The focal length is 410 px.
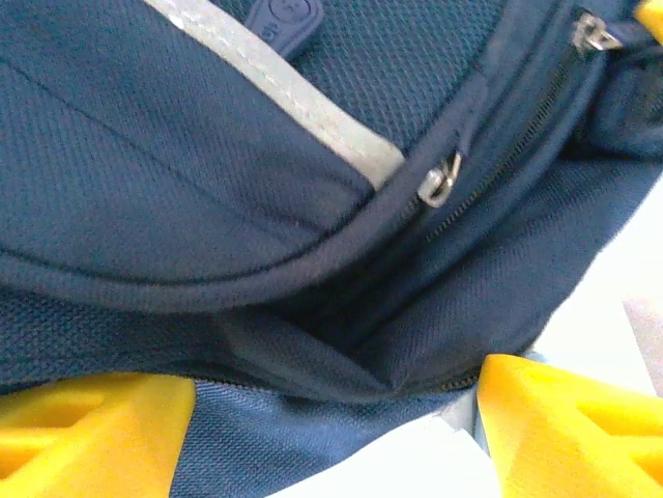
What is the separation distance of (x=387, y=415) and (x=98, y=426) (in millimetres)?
64

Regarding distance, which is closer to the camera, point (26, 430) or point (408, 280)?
point (26, 430)

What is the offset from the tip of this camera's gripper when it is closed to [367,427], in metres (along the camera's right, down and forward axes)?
(0.008, 0.015, 0.004)

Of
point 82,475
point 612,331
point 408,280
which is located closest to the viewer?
point 82,475

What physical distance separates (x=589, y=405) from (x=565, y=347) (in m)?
0.290

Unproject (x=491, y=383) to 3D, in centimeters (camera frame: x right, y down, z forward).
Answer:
(3.5, 2.9, 8.7)

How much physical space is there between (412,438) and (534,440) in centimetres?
15.4

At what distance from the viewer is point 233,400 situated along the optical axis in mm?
94

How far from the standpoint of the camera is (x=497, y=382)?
0.275ft

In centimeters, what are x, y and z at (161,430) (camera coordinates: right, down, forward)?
(-3.4, 3.6, 8.0)

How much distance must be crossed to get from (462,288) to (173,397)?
67 millimetres

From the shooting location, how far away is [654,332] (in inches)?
16.69

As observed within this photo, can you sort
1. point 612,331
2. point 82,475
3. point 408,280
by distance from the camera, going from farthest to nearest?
point 612,331, point 408,280, point 82,475

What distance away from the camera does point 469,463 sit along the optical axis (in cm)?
20.4

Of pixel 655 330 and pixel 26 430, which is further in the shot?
pixel 655 330

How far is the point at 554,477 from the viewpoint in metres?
0.064

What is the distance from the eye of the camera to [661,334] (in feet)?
1.382

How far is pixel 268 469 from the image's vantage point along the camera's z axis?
9.9 cm

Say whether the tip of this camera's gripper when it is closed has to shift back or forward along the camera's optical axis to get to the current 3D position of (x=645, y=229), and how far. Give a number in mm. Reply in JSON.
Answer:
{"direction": "forward", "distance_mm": 322}

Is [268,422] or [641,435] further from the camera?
[268,422]

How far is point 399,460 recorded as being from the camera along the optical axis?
0.657 feet

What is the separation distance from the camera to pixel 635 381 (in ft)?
1.224

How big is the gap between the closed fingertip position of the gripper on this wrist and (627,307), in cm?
47.2

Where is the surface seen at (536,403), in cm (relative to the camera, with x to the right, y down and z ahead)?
(3.6, 2.7, 6.9)

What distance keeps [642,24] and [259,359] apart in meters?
0.156

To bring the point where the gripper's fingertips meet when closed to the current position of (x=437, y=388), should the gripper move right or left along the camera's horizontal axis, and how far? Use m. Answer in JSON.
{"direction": "right", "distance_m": 0.024}

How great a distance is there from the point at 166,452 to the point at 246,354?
0.029 m
